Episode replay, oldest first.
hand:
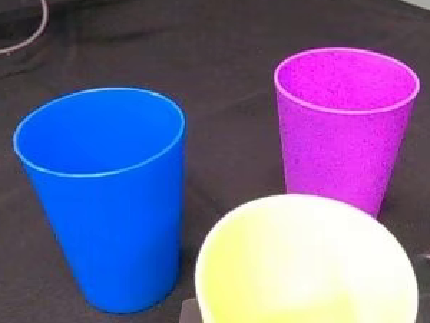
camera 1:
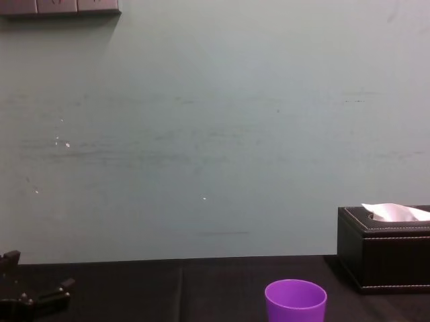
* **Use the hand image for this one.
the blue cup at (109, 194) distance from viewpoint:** 19.3 centimetres
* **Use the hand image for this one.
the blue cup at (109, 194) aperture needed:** 5.5 centimetres
